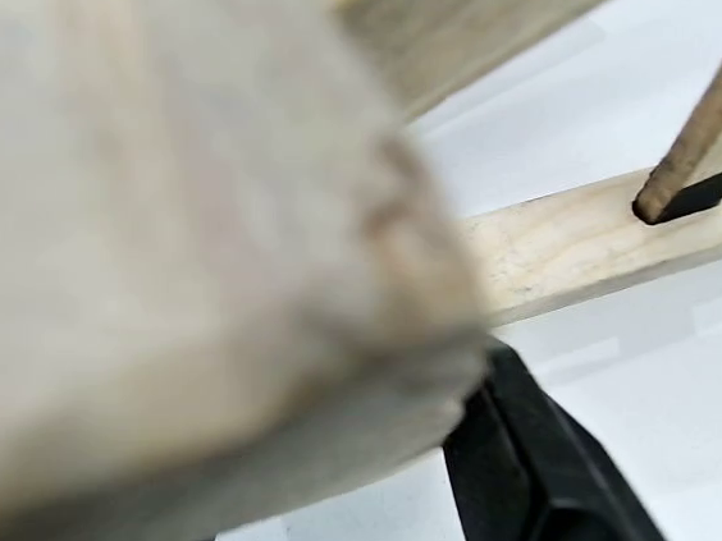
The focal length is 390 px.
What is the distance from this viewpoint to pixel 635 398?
137 millimetres

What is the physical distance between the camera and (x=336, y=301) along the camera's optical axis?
0.214 feet

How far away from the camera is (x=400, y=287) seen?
7.3 cm

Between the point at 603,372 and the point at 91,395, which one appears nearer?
the point at 91,395

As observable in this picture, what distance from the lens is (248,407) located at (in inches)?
2.35

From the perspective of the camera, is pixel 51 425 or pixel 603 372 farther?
pixel 603 372

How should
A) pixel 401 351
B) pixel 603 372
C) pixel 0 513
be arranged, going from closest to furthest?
1. pixel 0 513
2. pixel 401 351
3. pixel 603 372

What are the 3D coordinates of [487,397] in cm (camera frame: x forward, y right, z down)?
(6.7, 2.2, 2.2)

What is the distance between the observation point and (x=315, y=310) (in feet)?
0.210

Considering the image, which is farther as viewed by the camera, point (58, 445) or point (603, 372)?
point (603, 372)

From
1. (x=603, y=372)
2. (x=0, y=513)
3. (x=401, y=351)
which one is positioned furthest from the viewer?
(x=603, y=372)

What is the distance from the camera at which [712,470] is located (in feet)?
0.408

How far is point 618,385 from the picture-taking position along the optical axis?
139 mm

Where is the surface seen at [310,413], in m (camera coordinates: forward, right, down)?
(0.063, -0.008, 0.024)

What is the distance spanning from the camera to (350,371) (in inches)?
2.48

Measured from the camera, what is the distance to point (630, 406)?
0.445 ft

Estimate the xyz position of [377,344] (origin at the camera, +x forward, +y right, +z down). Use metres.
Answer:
(0.066, 0.003, 0.013)

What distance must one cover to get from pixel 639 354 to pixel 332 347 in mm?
132

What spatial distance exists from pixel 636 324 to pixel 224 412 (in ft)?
0.494

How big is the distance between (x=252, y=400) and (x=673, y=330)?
0.155 meters

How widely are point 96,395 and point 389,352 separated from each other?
0.147 ft
